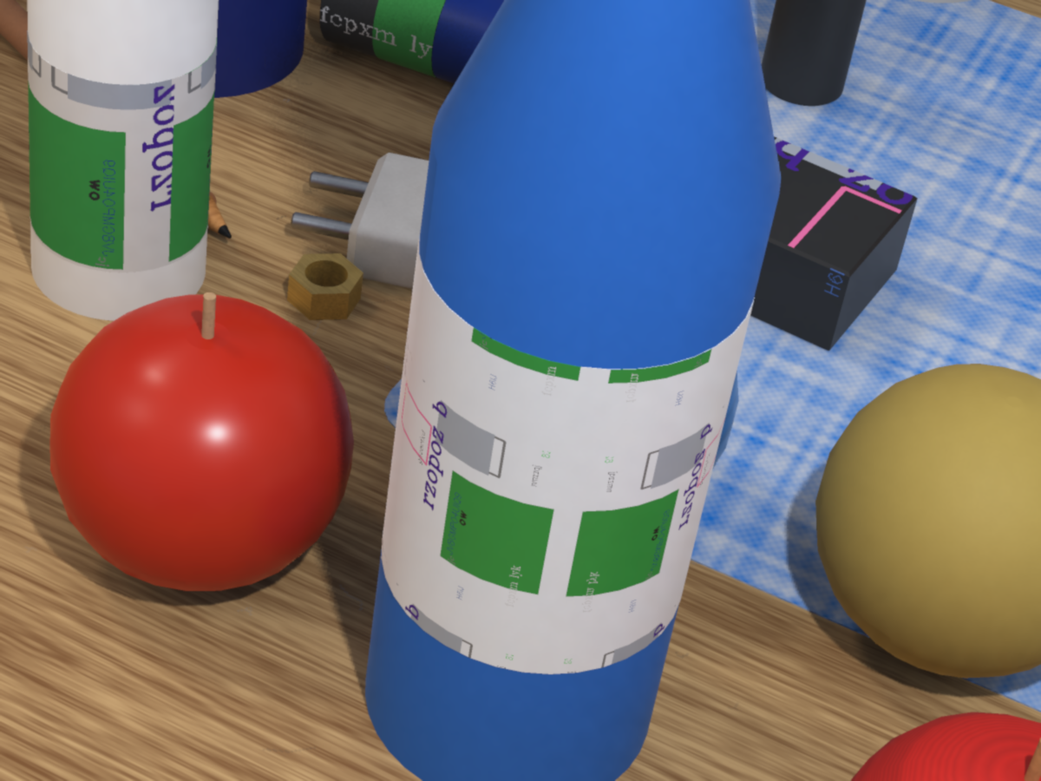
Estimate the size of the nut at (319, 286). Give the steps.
True size ≈ 1.8 cm
Opposite edges: (288, 286), (361, 286)
Apparent size = 361 - 288 = 73 px
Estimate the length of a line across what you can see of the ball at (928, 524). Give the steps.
True size ≈ 6.3 cm
Opposite edges: (928, 370), (928, 670)
Apparent size = 670 - 370 = 300 px
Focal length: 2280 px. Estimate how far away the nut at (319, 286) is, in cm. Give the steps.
Distance from the camera = focal length × true size / apparent size = 2280 × 1.8 / 73 = 56.2 cm
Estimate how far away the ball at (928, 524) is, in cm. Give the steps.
Distance from the camera = focal length × true size / apparent size = 2280 × 6.3 / 300 = 47.9 cm
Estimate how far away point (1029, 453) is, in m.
0.46
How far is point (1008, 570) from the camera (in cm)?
45.5
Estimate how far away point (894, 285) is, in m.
0.60
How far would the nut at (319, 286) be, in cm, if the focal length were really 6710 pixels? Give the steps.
Distance from the camera = focal length × true size / apparent size = 6710 × 1.8 / 73 = 165.5 cm
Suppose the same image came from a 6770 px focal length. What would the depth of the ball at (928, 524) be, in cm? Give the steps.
Distance from the camera = focal length × true size / apparent size = 6770 × 6.3 / 300 = 142.2 cm
